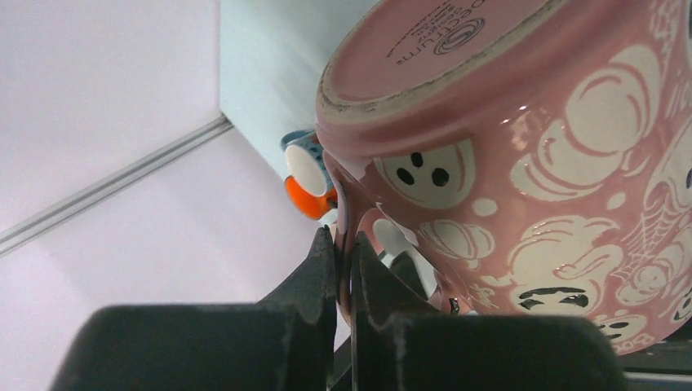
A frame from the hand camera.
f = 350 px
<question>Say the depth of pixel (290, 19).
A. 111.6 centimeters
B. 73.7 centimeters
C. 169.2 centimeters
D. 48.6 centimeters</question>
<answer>D</answer>
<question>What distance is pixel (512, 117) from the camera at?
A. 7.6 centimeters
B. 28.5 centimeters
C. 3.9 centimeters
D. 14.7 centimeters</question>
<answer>A</answer>
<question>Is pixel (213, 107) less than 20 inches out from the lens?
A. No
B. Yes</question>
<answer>A</answer>
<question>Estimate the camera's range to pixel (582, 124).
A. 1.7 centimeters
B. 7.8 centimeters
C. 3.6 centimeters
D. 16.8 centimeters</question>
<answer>B</answer>
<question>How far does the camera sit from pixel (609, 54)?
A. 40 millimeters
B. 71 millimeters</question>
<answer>B</answer>
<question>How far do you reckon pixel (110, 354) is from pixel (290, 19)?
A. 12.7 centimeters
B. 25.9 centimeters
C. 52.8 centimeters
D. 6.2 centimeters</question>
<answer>C</answer>
